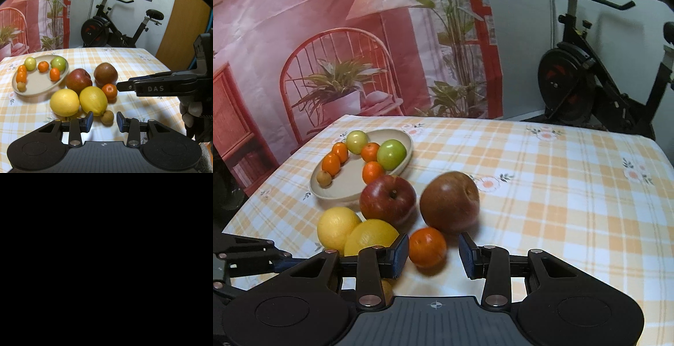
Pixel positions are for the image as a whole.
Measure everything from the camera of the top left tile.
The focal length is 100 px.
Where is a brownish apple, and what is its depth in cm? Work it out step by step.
Position in the image: (105, 75)
Endpoints: (94, 77), (117, 72)
Apparent size = √((117 - 94)² + (77 - 72)²) = 24 px
Physical size ≈ 6.2 cm
Distance from the camera = focal length × physical size / apparent size = 100 × 6.2 / 24 = 25.8 cm
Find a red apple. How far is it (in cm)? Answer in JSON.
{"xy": [79, 80], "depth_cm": 20.8}
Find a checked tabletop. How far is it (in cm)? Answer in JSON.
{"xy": [133, 63], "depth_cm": 39.6}
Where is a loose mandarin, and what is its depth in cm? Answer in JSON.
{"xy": [109, 91], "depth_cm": 22.8}
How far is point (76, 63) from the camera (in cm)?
34.0
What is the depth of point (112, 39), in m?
1.185
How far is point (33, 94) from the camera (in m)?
0.191
